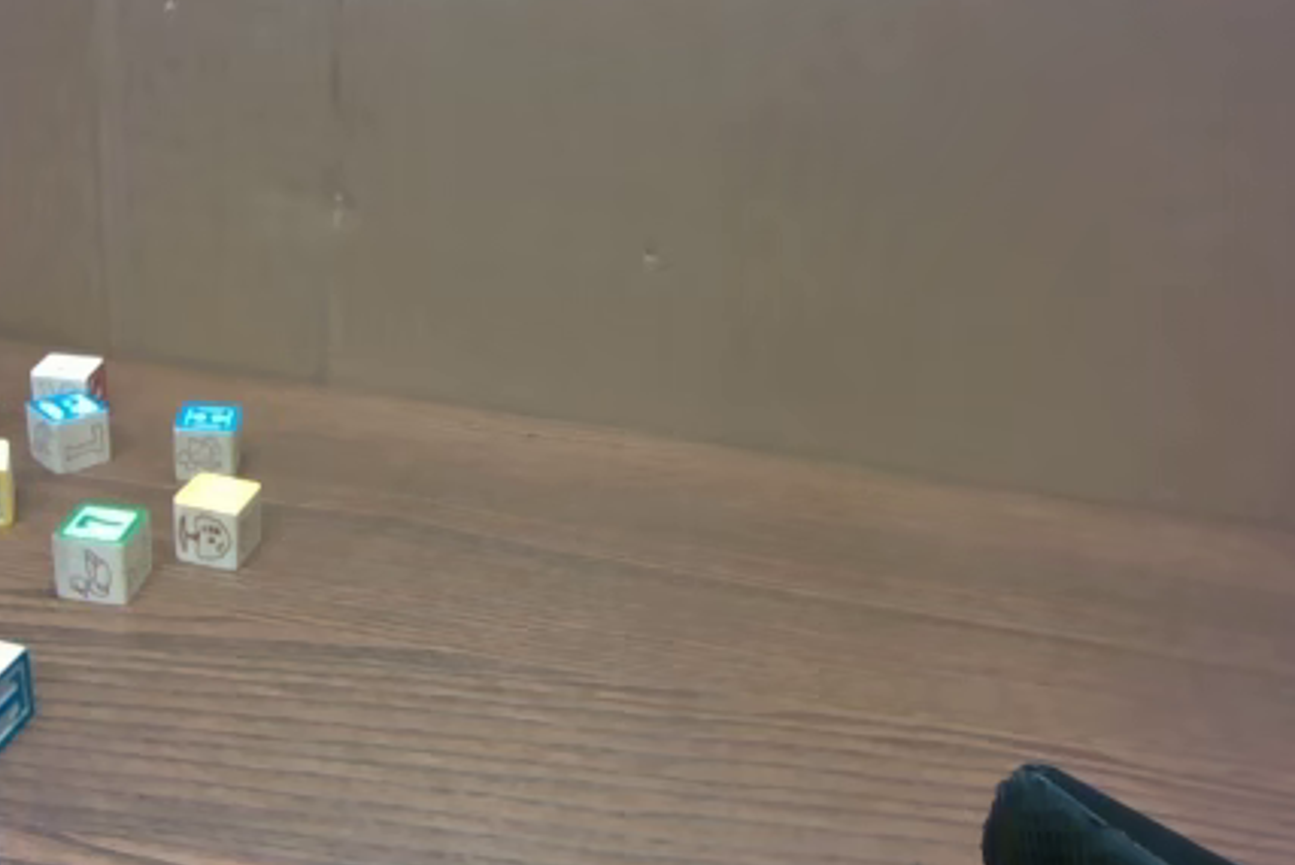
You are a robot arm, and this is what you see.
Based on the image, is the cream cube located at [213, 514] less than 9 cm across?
yes
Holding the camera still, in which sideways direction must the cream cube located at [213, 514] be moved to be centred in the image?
right
